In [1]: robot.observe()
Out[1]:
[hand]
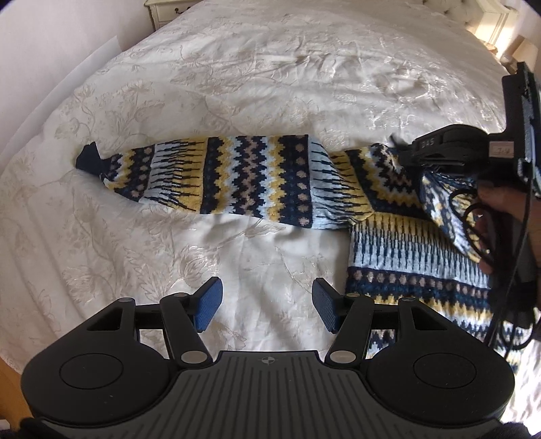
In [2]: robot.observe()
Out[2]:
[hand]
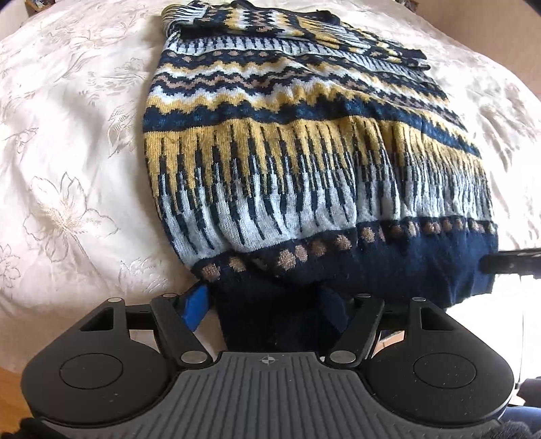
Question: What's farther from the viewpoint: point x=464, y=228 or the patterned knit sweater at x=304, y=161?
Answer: point x=464, y=228

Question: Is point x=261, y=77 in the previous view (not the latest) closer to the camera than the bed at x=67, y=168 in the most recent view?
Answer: No

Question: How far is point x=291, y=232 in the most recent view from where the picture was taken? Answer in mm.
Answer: 156

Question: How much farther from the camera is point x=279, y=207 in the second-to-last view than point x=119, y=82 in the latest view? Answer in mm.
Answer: 119

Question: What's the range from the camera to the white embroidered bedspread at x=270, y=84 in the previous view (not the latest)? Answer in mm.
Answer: 414

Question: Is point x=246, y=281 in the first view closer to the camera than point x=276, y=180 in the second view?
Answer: No

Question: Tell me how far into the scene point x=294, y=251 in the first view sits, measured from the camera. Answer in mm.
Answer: 296

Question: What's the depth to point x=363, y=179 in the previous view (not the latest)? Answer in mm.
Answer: 343

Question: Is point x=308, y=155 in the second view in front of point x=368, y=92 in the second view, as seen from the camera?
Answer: Yes

